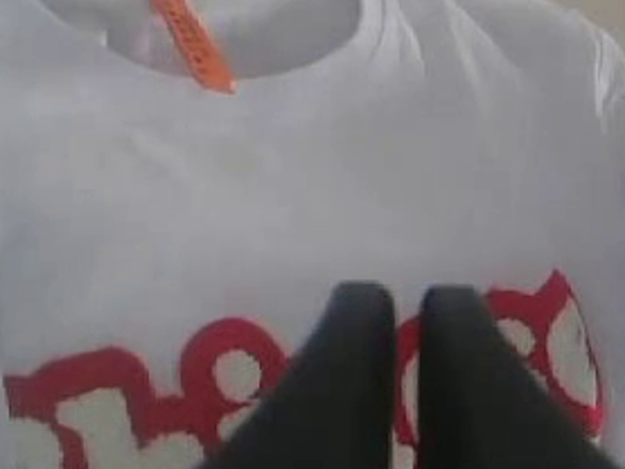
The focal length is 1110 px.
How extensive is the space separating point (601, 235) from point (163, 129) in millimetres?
217

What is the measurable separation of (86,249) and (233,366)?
6.3 cm

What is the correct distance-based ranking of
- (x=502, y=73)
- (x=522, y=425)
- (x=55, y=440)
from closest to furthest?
(x=522, y=425)
(x=55, y=440)
(x=502, y=73)

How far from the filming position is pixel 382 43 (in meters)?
0.447

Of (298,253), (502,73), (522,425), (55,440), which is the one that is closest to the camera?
(522,425)

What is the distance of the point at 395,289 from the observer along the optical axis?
430 mm

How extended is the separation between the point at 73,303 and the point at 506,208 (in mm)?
192

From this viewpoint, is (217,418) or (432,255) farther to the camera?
(432,255)

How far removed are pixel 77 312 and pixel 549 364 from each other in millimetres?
194

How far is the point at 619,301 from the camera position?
19.57 inches

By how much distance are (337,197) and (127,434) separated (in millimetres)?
120

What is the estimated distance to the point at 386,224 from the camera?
1.433ft

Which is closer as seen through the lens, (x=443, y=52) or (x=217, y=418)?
(x=217, y=418)

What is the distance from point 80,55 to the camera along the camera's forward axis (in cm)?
37.2

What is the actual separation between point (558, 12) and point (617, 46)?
0.033 m

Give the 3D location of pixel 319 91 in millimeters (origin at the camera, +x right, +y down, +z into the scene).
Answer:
(2, -55, 427)

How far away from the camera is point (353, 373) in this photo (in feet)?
0.346

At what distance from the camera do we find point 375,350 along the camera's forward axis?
11.2cm

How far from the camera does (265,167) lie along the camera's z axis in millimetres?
411

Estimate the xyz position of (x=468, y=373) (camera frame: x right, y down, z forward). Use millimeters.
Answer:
(14, 13, 103)

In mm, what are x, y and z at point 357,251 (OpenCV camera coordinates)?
(17, 6, 425)

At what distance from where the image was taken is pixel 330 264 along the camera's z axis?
417 millimetres

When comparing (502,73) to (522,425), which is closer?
(522,425)
